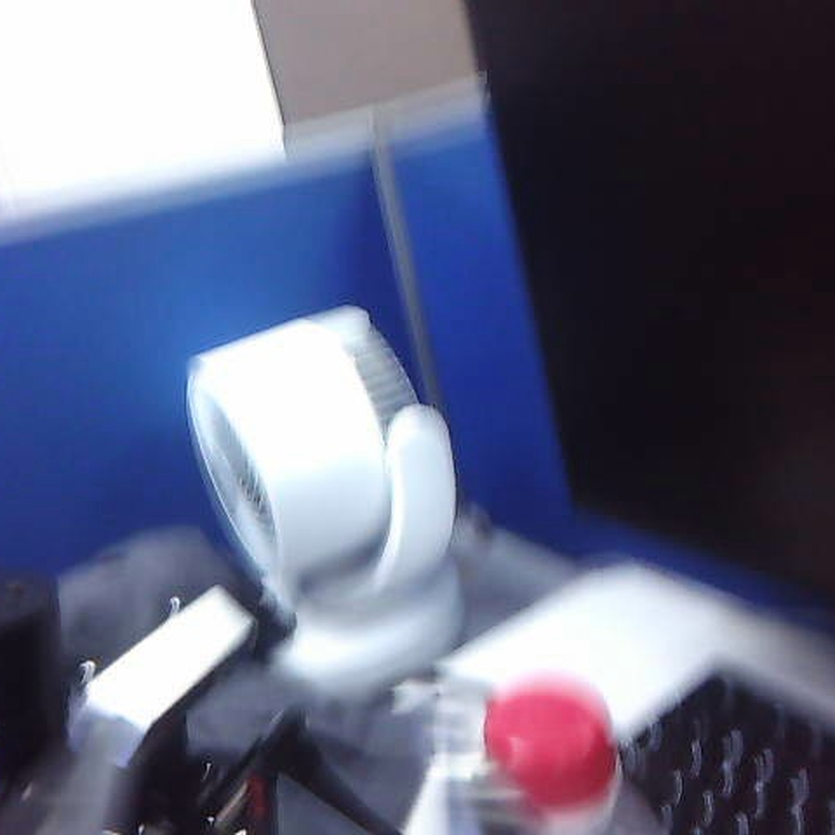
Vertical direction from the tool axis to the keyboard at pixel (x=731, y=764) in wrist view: down
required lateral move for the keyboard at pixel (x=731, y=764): right
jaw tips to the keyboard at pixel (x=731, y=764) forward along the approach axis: 19 cm
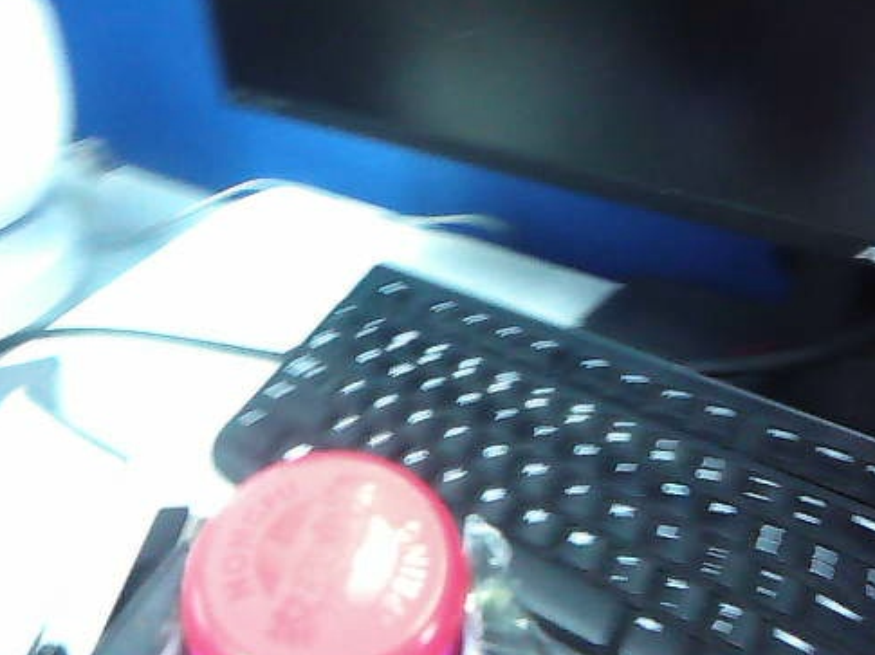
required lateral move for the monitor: right
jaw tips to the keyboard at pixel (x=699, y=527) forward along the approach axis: 15 cm
